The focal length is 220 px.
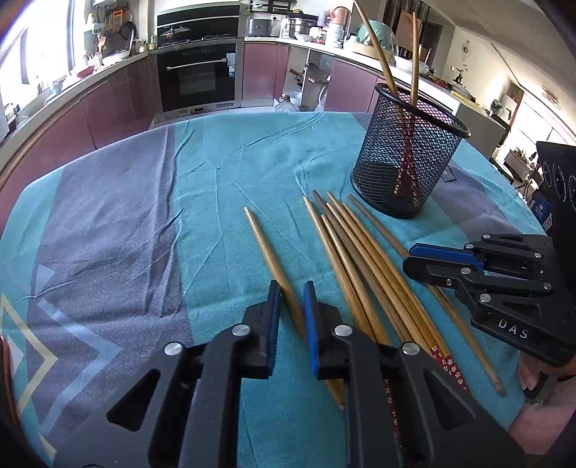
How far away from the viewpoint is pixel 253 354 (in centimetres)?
7.0

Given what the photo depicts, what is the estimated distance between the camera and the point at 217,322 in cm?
11.0

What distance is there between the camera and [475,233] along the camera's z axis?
0.605ft

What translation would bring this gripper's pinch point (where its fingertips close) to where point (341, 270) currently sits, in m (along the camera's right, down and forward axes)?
(0.033, -0.010, 0.007)

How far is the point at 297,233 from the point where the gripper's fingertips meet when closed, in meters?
0.04

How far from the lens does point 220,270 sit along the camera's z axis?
13.0cm

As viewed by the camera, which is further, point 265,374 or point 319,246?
point 319,246

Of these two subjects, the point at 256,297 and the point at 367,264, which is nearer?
the point at 256,297

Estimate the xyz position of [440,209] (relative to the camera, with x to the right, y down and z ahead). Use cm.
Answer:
(16.2, -2.4, 20.0)

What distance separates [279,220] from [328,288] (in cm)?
6.0

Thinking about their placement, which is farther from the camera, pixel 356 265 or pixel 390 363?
pixel 356 265

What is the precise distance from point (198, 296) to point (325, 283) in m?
0.08

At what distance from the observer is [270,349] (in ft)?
0.24

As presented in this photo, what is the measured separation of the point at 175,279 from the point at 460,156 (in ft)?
1.60

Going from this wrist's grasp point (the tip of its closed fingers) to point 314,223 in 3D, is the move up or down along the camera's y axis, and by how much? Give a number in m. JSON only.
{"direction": "up", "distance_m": 0.041}

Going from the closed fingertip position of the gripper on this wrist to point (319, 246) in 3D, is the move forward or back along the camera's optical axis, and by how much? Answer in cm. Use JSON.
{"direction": "forward", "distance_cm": 2.1}

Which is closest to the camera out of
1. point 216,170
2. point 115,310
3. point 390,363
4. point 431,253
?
point 390,363

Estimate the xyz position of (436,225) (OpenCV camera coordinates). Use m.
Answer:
(0.144, -0.007, 0.183)

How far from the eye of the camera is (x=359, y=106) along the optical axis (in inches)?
36.58

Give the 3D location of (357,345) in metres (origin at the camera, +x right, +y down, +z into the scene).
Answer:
(0.024, 0.040, 0.068)

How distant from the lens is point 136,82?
1094mm

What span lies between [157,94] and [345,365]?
2348 mm

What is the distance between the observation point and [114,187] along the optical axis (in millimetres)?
161

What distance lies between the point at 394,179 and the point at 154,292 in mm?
189

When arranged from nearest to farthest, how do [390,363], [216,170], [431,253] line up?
[390,363], [431,253], [216,170]

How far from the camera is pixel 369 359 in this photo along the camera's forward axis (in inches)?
2.39

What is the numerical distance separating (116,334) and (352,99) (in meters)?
1.23
